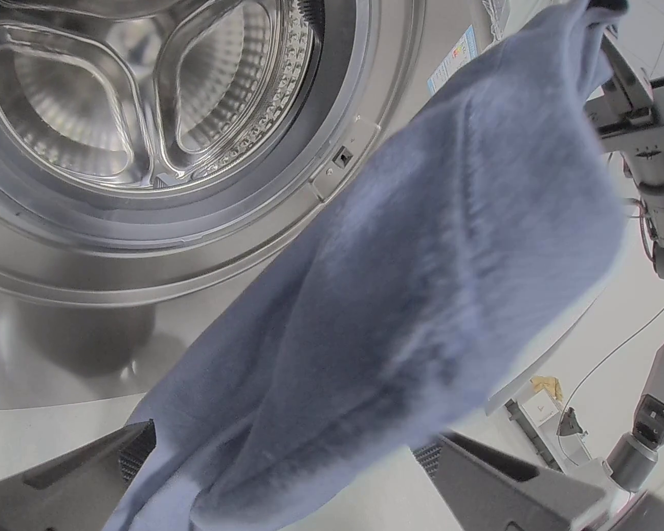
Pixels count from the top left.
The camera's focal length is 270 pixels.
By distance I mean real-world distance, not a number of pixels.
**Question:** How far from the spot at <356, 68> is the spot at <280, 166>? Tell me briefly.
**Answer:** About 4.7 inches.

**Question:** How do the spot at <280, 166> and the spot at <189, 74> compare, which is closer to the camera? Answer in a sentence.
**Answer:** The closer one is the spot at <280, 166>.

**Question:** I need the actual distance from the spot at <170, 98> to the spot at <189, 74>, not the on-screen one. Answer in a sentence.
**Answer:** I get 2.0 inches.

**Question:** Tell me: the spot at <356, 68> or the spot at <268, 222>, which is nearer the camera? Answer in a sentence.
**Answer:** Pretty sure it's the spot at <356, 68>.

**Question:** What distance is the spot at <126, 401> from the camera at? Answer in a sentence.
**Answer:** I'd say 12.0 inches.

